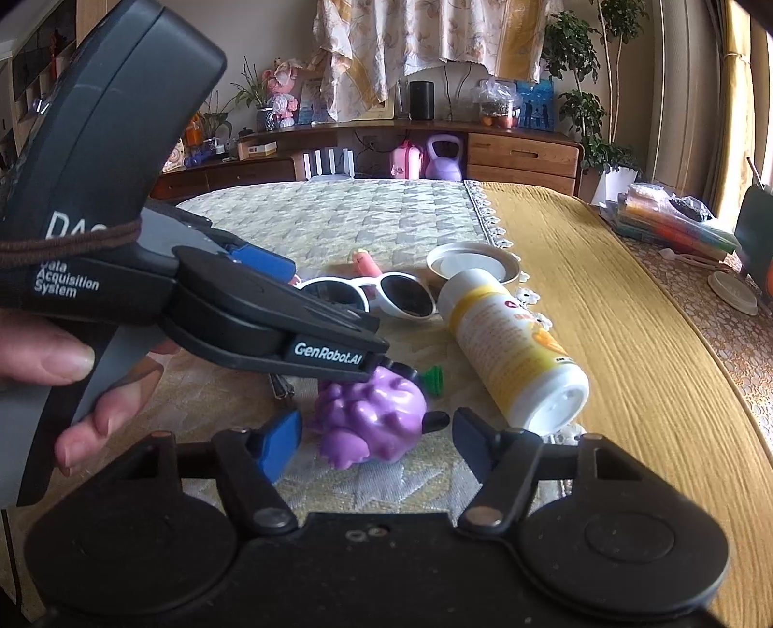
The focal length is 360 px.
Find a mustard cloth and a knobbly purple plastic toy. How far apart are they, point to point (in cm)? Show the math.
Mustard cloth: pixel (628, 309), depth ≈ 25.6 cm
Knobbly purple plastic toy: pixel (372, 418), depth ≈ 13.9 cm
Offset across the image ≈ 22.4 cm
Depth offset = 25.6 - 13.9 = 11.7 cm
Total distance = sqrt(offset across the image^2 + depth offset^2) = sqrt(22.4^2 + 11.7^2) = 25.3 cm
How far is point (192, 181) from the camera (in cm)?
177.1
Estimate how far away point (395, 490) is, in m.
0.152
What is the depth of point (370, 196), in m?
0.491
